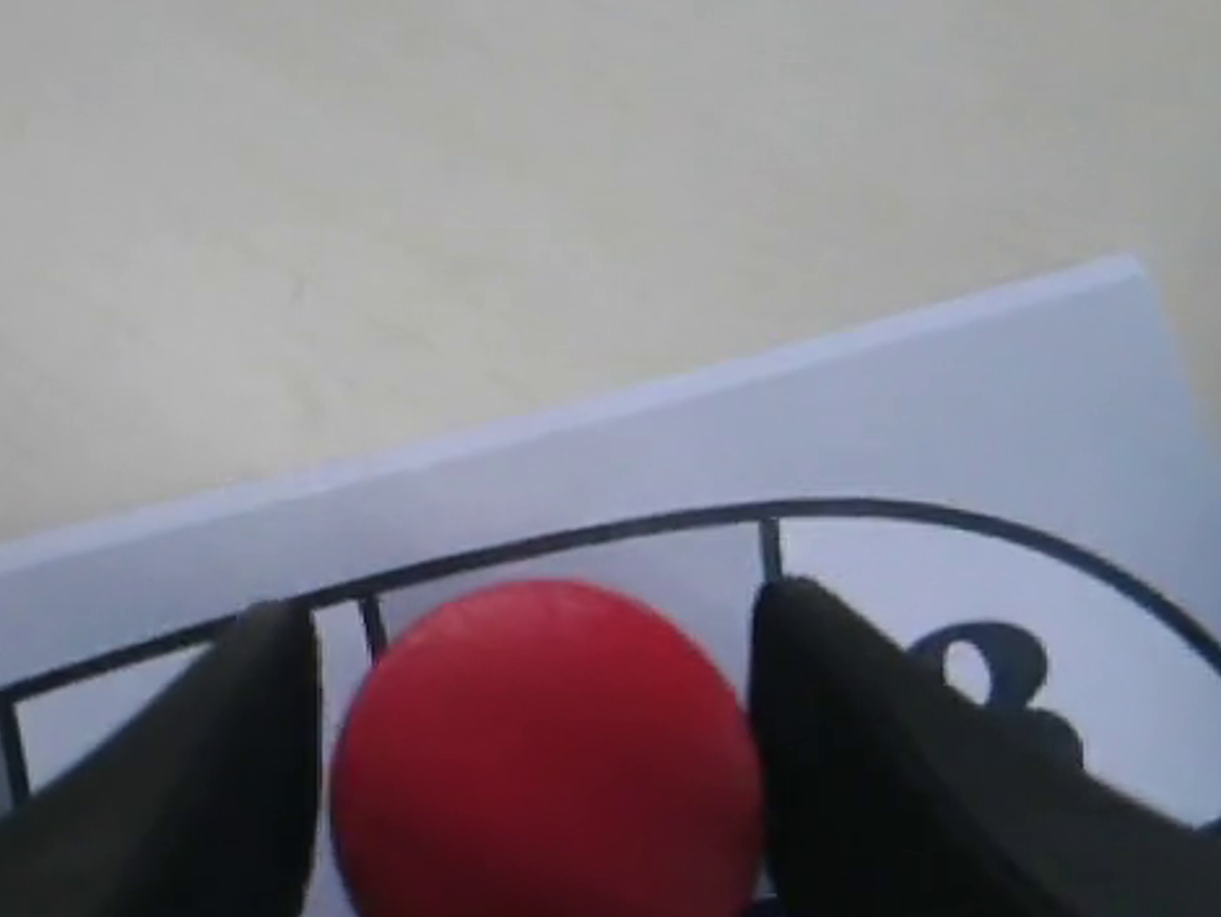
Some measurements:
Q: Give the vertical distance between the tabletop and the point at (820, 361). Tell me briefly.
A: Its height is 0 millimetres.
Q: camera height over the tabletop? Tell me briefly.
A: It's 160 millimetres up.
